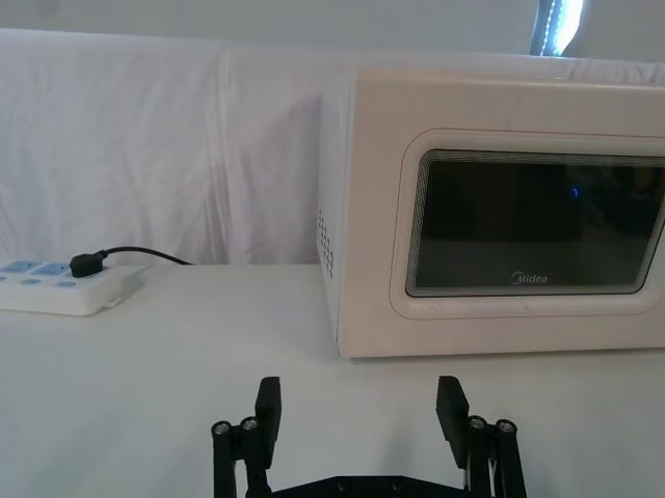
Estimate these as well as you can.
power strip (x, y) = <58, 286>
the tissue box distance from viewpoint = not found
